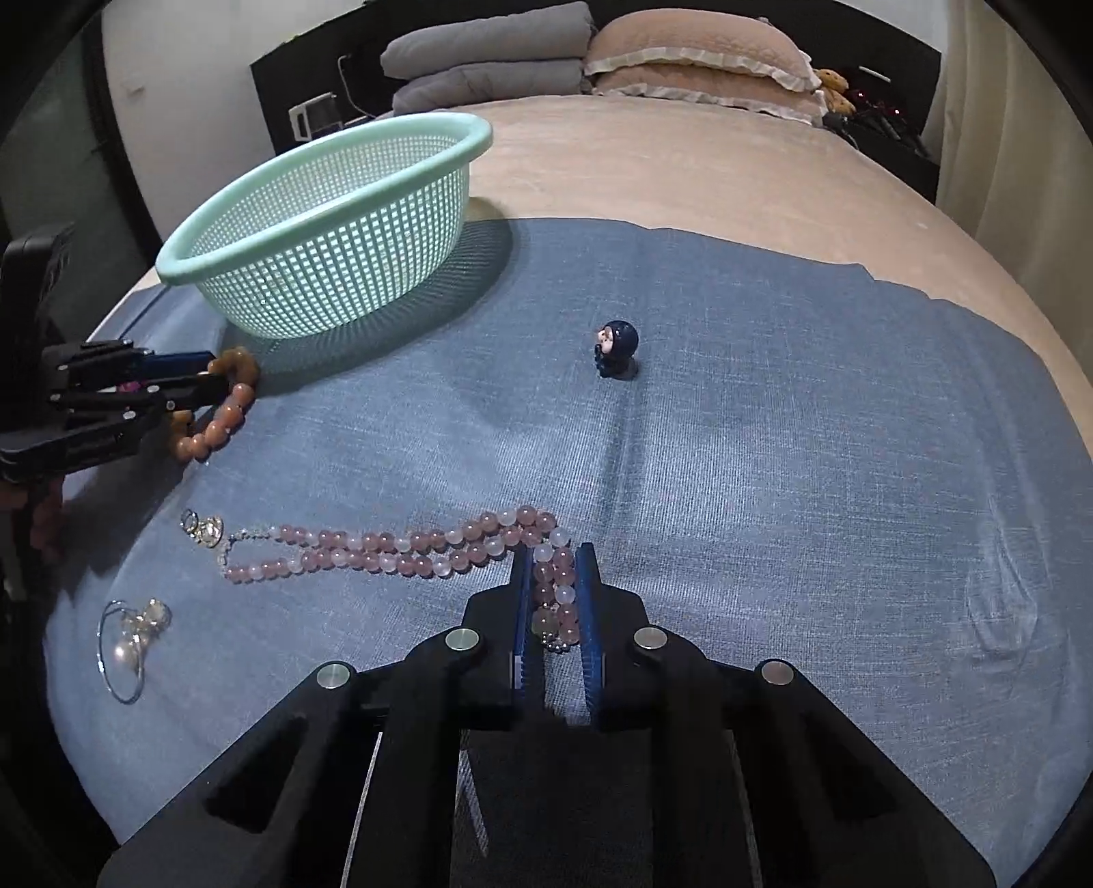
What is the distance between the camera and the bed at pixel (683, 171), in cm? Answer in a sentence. The bed at pixel (683, 171) has a depth from the camera of 30.1 cm.
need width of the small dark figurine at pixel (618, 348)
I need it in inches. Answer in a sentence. From the image, the width of the small dark figurine at pixel (618, 348) is estimated at 0.6 in.
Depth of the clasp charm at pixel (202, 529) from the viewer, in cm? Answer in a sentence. From the viewpoint of this photo, the clasp charm at pixel (202, 529) is 12.9 cm away.
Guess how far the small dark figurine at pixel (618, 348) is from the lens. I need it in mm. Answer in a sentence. In this image, the depth of the small dark figurine at pixel (618, 348) is roughly 146 mm.
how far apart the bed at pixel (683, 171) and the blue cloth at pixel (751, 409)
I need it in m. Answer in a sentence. The bed at pixel (683, 171) and the blue cloth at pixel (751, 409) are 0.294 m apart.
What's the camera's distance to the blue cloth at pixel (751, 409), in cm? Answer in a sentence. Seen from the camera, the blue cloth at pixel (751, 409) lies at a depth of 13.8 cm.
